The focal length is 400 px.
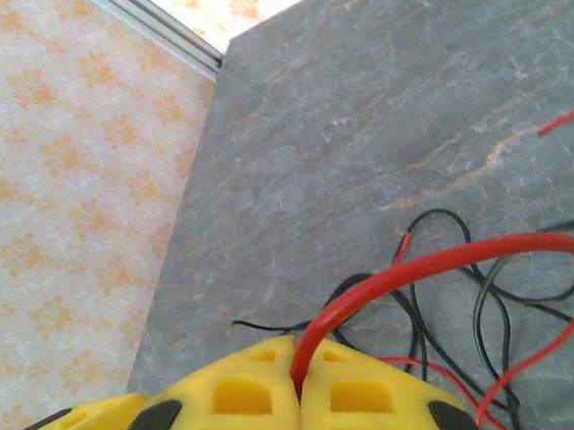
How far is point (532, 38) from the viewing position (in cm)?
29.0

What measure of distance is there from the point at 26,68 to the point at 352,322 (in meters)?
0.539

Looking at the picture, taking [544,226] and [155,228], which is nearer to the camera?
[544,226]

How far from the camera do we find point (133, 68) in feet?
2.106

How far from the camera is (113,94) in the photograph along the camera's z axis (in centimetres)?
62.0

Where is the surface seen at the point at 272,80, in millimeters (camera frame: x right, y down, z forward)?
(-20, -182, 536)

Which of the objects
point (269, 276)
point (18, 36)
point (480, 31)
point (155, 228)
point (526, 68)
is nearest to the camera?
point (526, 68)

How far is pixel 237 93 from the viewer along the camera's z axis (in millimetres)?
593

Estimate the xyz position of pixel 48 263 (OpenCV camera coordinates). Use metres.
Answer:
(-0.325, 0.065, 0.557)

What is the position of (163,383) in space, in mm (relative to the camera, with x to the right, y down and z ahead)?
(-147, 202, 486)

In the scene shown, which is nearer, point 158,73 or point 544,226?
point 544,226

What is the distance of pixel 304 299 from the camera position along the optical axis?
0.370 metres

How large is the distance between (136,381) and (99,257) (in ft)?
0.616

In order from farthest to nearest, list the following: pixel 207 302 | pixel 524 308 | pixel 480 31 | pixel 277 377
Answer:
pixel 207 302 > pixel 480 31 > pixel 524 308 > pixel 277 377

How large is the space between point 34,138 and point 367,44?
0.453 meters

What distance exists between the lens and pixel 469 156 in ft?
0.976

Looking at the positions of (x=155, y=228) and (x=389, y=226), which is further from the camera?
(x=155, y=228)

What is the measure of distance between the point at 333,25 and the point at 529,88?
0.882ft

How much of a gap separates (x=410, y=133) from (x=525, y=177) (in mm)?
108

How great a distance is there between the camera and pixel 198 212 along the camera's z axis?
55.8 centimetres

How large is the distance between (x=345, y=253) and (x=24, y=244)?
17.30 inches

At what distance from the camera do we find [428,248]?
299 millimetres

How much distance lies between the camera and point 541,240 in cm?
6.6
